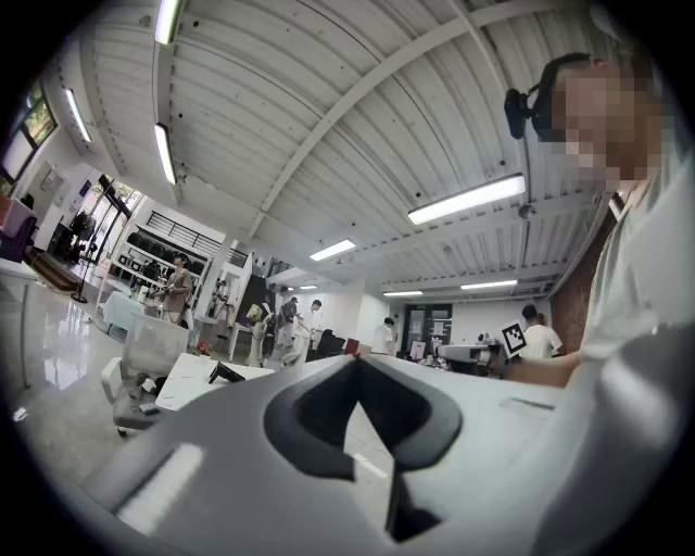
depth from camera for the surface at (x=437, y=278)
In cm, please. 411.2 cm.
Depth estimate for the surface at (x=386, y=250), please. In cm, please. 299.6 cm.
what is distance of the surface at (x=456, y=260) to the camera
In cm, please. 305.4 cm.
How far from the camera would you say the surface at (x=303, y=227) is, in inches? 122.5 in.
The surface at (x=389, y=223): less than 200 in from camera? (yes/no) Yes.
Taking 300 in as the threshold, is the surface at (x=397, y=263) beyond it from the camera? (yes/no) No.
